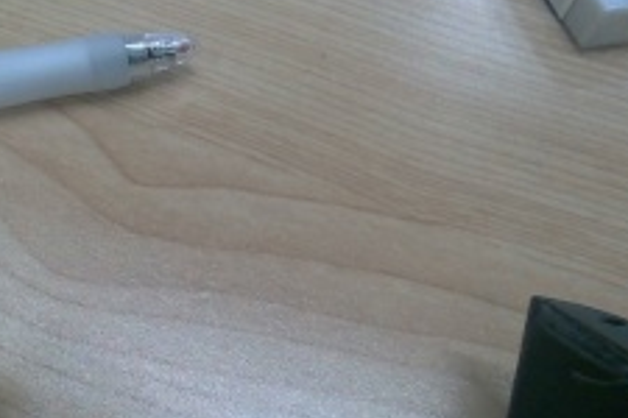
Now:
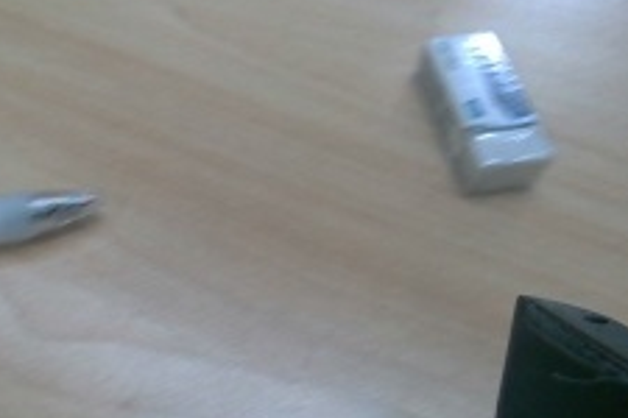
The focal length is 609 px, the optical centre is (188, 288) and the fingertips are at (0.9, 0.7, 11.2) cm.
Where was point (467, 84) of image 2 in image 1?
out of view
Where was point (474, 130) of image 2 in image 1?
out of view
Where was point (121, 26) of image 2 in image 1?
out of view
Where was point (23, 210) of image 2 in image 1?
[119, 52]
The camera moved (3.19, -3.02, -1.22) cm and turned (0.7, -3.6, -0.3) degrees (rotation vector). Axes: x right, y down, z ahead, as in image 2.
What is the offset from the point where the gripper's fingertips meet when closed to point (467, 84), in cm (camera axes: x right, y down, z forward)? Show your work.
Match in image 1: out of view, so can't triangulate
Estimated depth ~ 14.9 cm
Right of the camera = (x - centre x) * depth / focal length = (467 - 188) * 14.9 / 609 = 6.8 cm
Down from the camera = (y - centre y) * depth / focal length = (84 - 288) * 14.9 / 609 = -5.0 cm
Offset = (right, down, depth) - fingertips = (6.8, -5.0, 14.9) - (0.9, 0.7, 11.2) = (5.9, -5.7, 3.7) cm
Would closing now pinch that exact spot? no
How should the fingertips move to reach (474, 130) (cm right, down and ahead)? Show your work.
Match in image 1: out of view, so can't triangulate
Estimated depth ~ 14.2 cm
Right of the camera = (x - centre x) * depth / focal length = (474 - 188) * 14.2 / 609 = 6.7 cm
Down from the camera = (y - centre y) * depth / focal length = (130 - 288) * 14.2 / 609 = -3.7 cm
Offset = (right, down, depth) - fingertips = (6.7, -3.7, 14.2) - (0.9, 0.7, 11.2) = (5.8, -4.4, 3.0) cm
Would closing now pinch that exact spot? no
